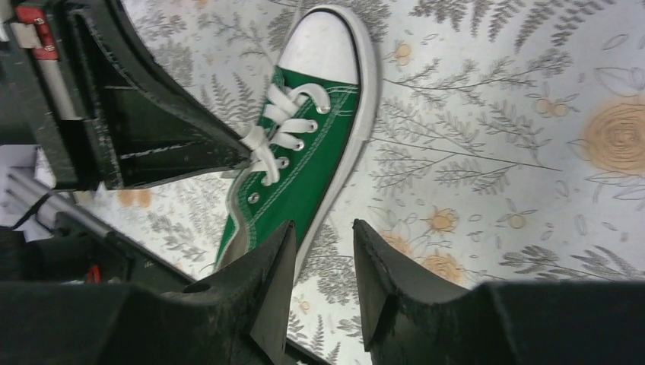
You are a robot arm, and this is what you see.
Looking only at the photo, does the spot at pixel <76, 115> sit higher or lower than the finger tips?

higher

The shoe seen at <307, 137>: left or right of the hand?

left

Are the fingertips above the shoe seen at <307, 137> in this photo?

no

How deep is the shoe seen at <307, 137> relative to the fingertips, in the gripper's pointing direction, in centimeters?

10.6 centimeters

